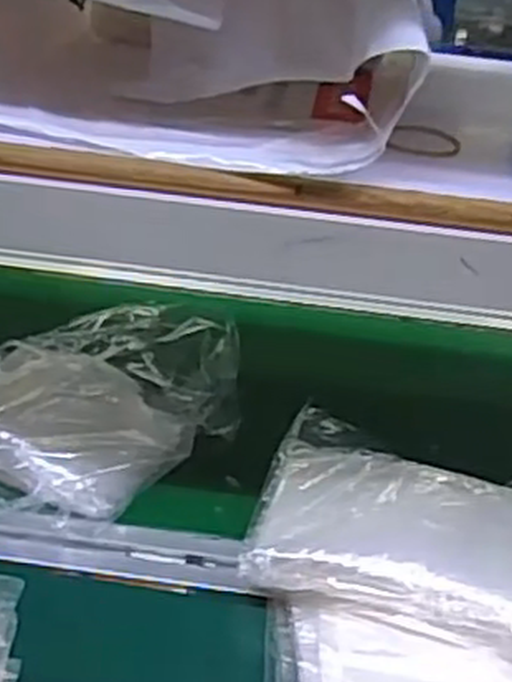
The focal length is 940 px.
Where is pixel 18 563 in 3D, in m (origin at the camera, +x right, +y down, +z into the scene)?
(-0.131, 0.123, 0.517)

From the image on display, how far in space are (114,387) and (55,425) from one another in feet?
0.202

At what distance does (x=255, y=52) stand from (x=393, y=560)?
27.1cm

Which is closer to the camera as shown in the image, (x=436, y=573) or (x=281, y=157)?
(x=281, y=157)

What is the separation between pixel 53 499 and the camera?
55.2 cm

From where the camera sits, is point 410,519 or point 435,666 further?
point 410,519

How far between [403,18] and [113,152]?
0.485 ft

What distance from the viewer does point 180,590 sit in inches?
20.77

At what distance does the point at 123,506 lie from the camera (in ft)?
1.874

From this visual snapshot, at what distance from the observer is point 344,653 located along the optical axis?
18.88 inches

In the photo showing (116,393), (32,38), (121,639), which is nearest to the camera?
(121,639)

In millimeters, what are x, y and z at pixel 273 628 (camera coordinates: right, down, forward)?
(9, 154, 502)

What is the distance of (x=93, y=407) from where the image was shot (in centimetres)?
62.9

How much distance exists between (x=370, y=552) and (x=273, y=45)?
267mm

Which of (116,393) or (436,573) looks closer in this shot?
(436,573)

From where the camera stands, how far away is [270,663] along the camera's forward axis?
48.3cm

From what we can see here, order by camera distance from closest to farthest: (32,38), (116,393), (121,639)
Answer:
(121,639), (32,38), (116,393)

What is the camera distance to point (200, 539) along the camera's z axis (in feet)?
1.872

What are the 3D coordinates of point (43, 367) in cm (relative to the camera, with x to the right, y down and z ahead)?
(-14.1, 1.8, 62.7)

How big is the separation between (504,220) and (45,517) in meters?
0.304

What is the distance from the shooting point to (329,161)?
0.444 metres

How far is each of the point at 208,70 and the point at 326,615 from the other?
0.296 meters

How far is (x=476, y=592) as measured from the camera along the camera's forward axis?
48.9cm
